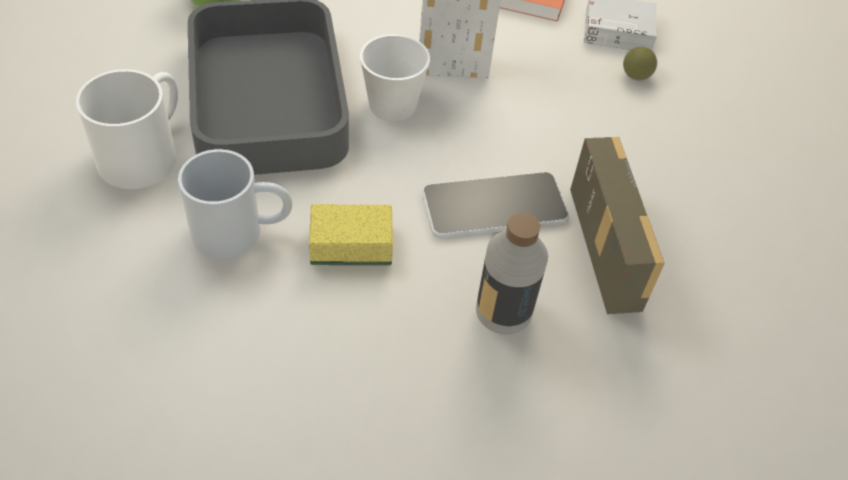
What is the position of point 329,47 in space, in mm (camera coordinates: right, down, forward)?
(-116, -237, 1099)

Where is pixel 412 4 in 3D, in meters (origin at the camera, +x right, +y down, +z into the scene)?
(-0.016, -0.323, 1.222)

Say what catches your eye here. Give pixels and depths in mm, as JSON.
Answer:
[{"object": "mug", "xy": [133, 142], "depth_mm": 932}, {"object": "bin", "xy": [267, 84], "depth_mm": 1099}]

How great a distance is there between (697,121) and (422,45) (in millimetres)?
357

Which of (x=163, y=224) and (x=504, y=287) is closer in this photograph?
(x=504, y=287)

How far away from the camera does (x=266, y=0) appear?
1124 mm

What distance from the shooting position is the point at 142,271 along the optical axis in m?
0.916

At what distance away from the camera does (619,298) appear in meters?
0.897

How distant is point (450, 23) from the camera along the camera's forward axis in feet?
3.507

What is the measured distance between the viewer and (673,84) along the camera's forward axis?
1.152 m

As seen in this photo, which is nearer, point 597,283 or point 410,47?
point 597,283

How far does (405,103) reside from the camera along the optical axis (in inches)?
41.38

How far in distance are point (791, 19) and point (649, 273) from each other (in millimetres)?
596

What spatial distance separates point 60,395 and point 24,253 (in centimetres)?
17.9

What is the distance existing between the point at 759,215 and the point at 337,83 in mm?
507

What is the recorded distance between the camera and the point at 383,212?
3.078ft

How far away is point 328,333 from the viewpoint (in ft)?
2.897

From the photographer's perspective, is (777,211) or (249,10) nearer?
(777,211)
